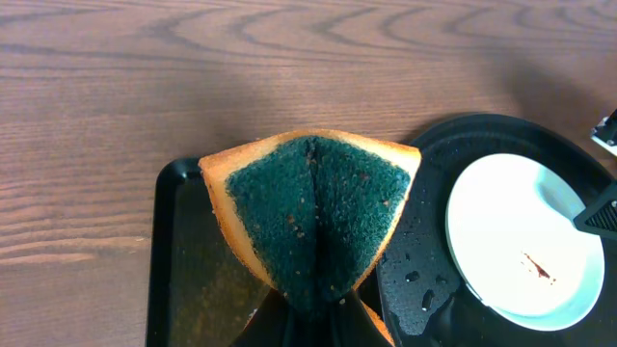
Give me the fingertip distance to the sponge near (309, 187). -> Close to 3.6cm.
